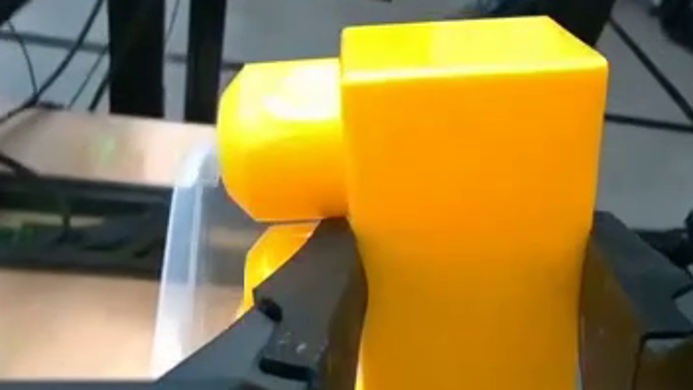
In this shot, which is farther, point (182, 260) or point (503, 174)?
point (182, 260)

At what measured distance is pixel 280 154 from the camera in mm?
97

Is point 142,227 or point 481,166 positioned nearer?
point 481,166

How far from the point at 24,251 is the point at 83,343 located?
0.246ft

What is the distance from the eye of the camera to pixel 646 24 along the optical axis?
127.29 inches

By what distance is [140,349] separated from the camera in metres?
0.405

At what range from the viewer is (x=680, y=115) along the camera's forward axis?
2532 millimetres

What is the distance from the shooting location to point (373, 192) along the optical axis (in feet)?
0.301

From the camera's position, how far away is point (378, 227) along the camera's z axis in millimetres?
94

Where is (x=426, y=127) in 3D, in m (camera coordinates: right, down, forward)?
(0.011, -0.009, 0.087)

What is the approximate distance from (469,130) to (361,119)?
0.015 metres

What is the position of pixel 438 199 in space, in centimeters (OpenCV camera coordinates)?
(1.3, 0.1, 9.2)

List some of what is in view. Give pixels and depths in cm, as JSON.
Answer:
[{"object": "yellow studded plastic brick", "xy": [463, 217], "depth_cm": 9.3}]

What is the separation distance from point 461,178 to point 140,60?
88.2 cm

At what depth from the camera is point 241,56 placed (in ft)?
7.403

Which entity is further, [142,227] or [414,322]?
[142,227]

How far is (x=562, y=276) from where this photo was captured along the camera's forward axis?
9.8 cm
